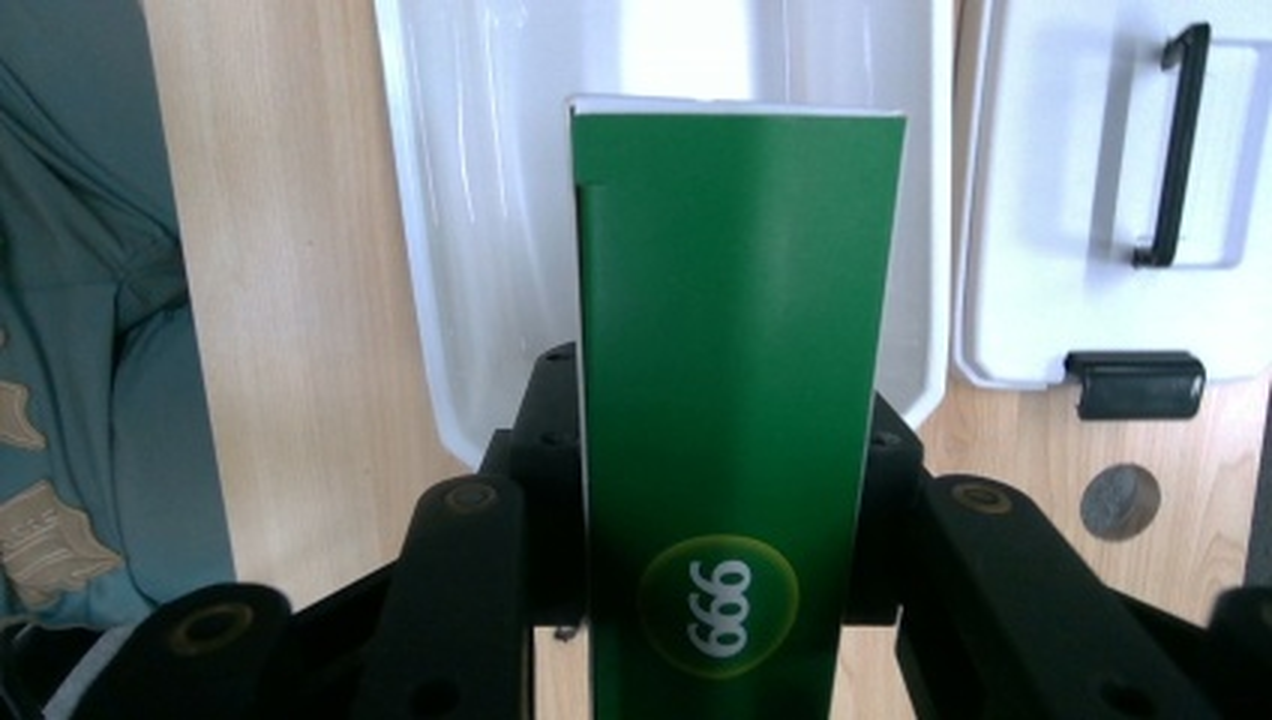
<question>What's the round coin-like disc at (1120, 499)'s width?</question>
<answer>48 millimeters.</answer>
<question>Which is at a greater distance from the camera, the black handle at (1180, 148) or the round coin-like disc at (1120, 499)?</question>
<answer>The round coin-like disc.</answer>
